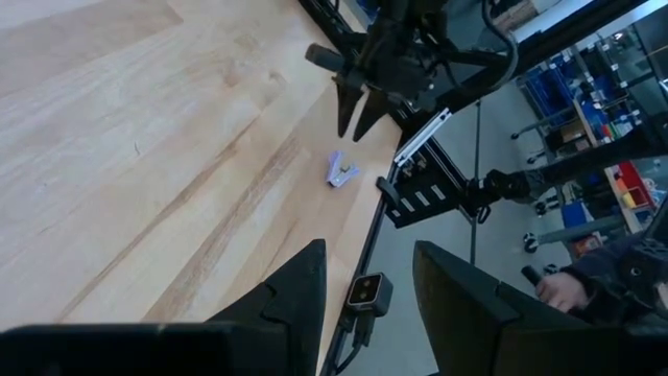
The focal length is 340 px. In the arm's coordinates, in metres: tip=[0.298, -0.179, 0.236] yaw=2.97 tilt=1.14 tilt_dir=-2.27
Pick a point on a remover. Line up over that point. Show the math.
Remover: pixel (341, 170)
Spot straight below the gripper: (114, 332)
Gap right in the picture ~ 0.234 m
Gap up in the picture ~ 0.258 m
Picture right, in the arm's axes = (cos(yaw), sin(yaw)) = (cos(2.97), sin(2.97)) = (-0.985, 0.171)
Picture up, in the arm's axes = (-sin(yaw), cos(yaw)) = (-0.171, -0.985)
Move = gap right * picture right + gap up * picture up = 0.234 * (-0.985, 0.171) + 0.258 * (-0.171, -0.985) = (-0.275, -0.214) m
Target = tip + move = (0.298, -0.179) + (-0.275, -0.214) = (0.023, -0.393) m
Length of the move = sqrt((-0.275)**2 + (-0.214)**2) = 0.348 m
Lined up already (within 0.02 m)? 0.348 >= 0.02, so no
